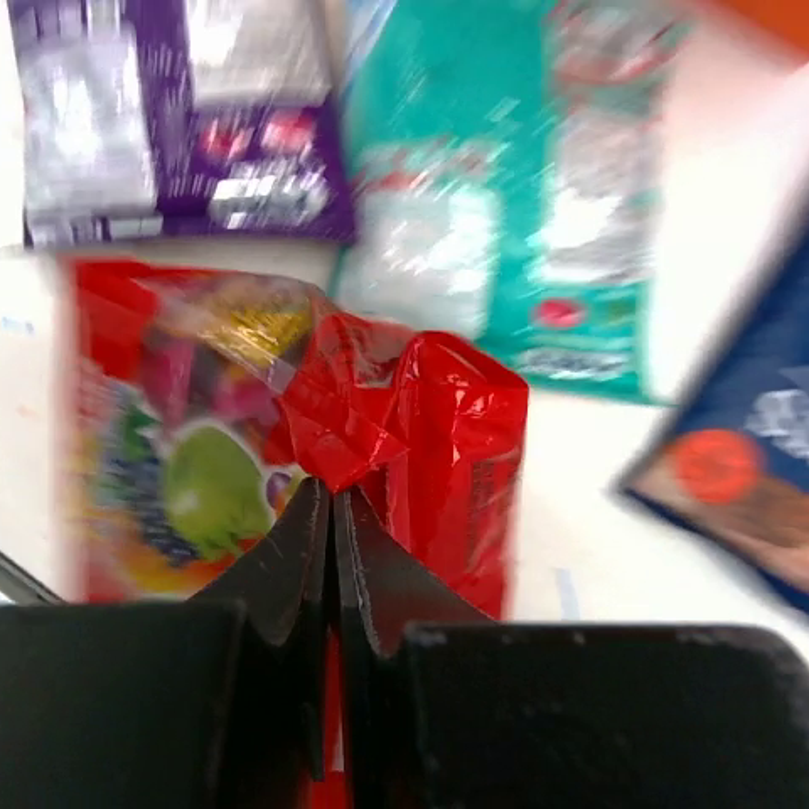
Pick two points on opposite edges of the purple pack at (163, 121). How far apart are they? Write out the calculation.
Physical size ≈ 11.7 cm
Endpoints: (26, 124), (338, 118)
Size in pixels = √((338 - 26)² + (124 - 118)²) = 312 px
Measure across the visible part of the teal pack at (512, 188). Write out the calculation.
Physical size ≈ 11.2 cm
Endpoints: (355, 173), (657, 202)
Size in pixels = √((657 - 355)² + (202 - 173)²) = 303 px
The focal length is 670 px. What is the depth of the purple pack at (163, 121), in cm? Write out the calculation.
Depth = focal length × physical size / size in pixels = 670 × 11.7 / 312 = 25.1 cm
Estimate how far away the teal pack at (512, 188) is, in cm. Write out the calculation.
Depth = focal length × physical size / size in pixels = 670 × 11.2 / 303 = 24.8 cm
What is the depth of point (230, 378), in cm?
16.5
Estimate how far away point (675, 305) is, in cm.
26.8
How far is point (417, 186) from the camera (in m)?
0.236
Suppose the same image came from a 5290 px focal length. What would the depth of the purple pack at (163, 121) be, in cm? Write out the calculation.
Depth = focal length × physical size / size in pixels = 5290 × 11.7 / 312 = 198.4 cm
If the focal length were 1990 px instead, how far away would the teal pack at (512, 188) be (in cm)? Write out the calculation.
Depth = focal length × physical size / size in pixels = 1990 × 11.2 / 303 = 73.6 cm
